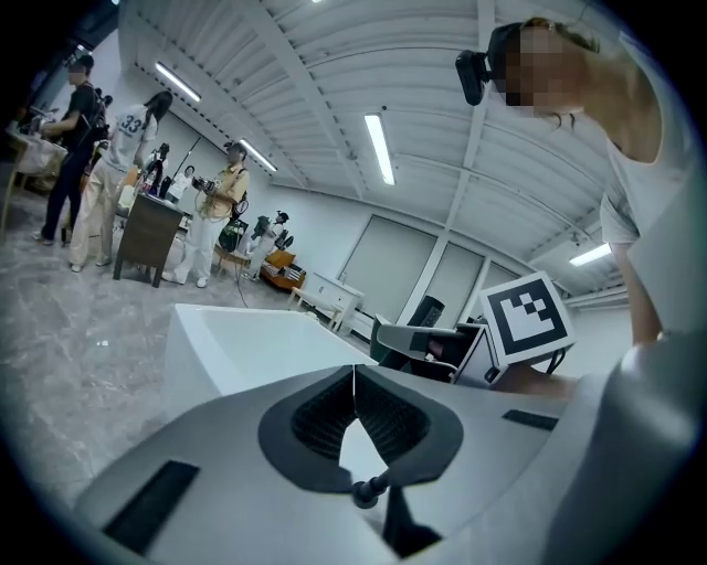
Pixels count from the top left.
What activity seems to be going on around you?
People wearing head-mounted gear seem to be using hand-held devices to record demonstrations in a large room.
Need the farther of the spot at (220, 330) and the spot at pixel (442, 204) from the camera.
In this photo, of the spot at (220, 330) and the spot at pixel (442, 204), the more distant one is the spot at pixel (442, 204).
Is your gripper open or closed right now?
Closed or nearly closed, tips together
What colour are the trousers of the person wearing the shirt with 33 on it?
Cream or beige
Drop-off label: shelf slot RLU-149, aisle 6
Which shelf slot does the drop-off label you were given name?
RLU-149
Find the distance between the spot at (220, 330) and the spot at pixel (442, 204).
distance from the spot at (220, 330) to the spot at pixel (442, 204) is roughly 3.43 m
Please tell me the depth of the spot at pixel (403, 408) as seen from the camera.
From where the picture was taken, the spot at pixel (403, 408) is about 0.07 m away.
